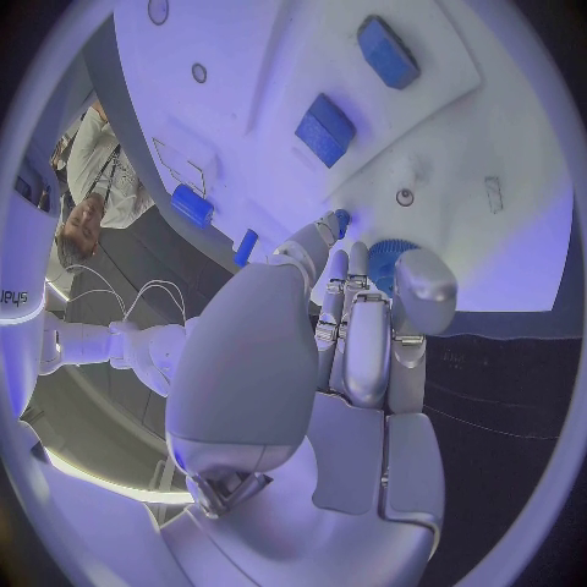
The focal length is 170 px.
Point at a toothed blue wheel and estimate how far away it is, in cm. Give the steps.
Pixel: (384, 256)
Edges: (374, 282), (399, 240)
Size in pixels = sqrt((399 - 374)**2 + (282 - 240)**2) = 49 px
True size ~ 3.5 cm
Depth = focal length * true size / size in pixels = 170 * 3.5 / 49 = 12.1 cm
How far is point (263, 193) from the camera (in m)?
0.14
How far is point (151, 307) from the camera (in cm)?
99.2
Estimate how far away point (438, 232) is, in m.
0.08
